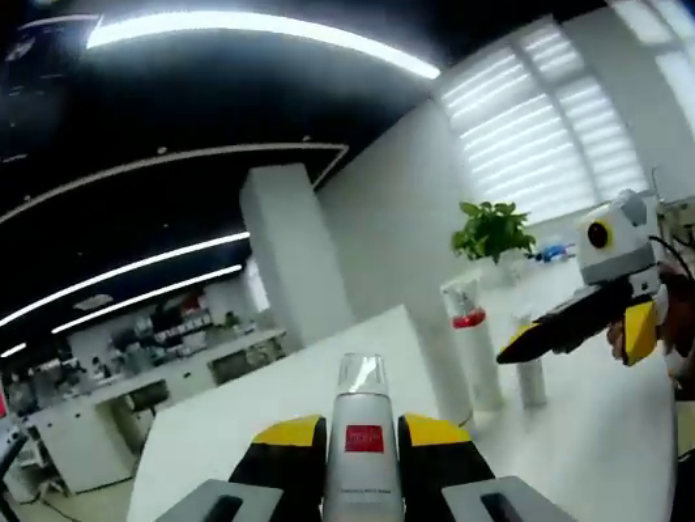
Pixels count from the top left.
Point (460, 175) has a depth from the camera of 249.3 cm.
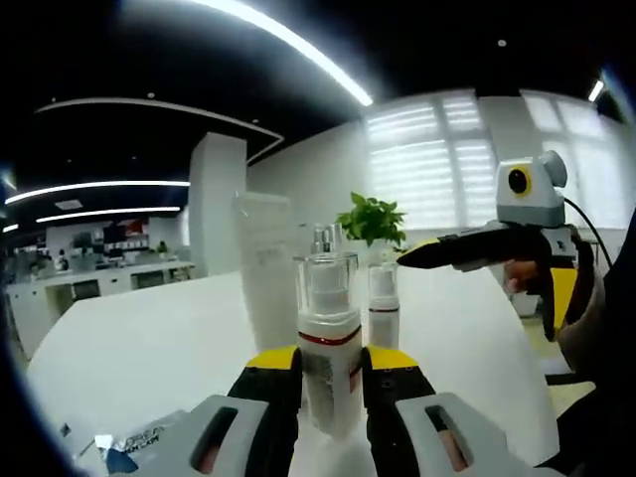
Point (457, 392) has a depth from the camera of 13.5 cm.
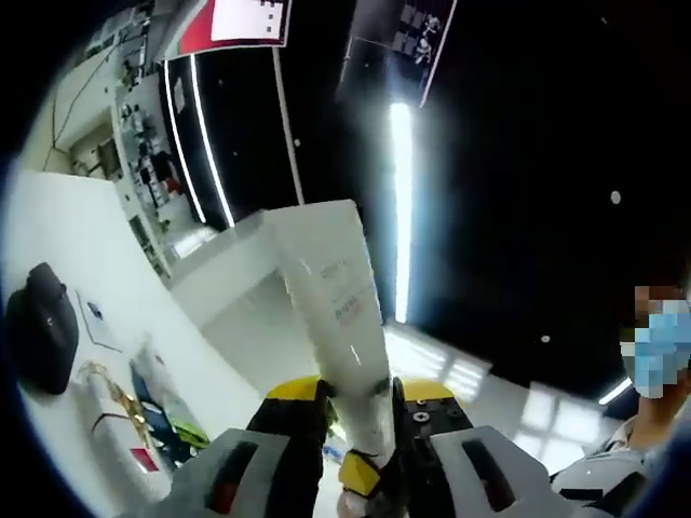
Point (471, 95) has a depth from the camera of 119.6 cm.
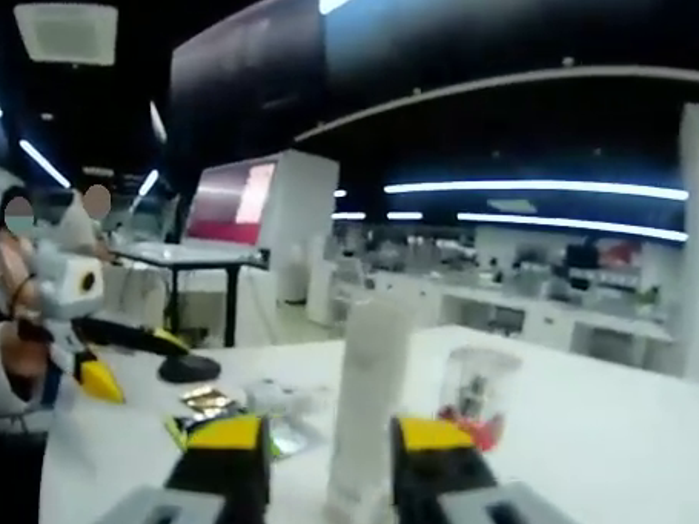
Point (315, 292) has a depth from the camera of 392.9 cm.
